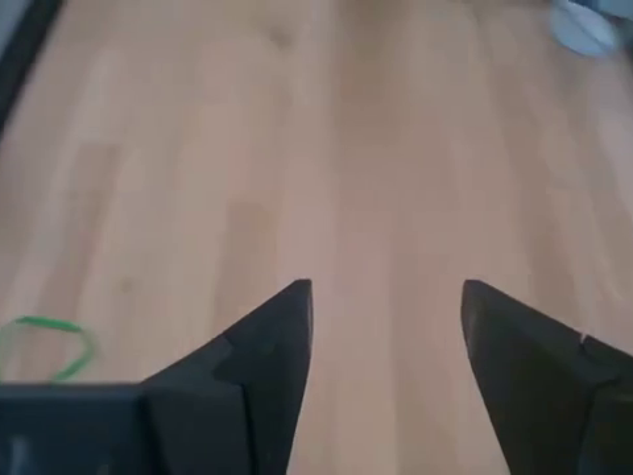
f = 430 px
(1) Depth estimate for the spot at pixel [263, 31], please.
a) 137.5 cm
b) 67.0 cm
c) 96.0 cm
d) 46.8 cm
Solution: d
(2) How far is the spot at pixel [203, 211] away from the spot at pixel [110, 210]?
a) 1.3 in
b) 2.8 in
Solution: b
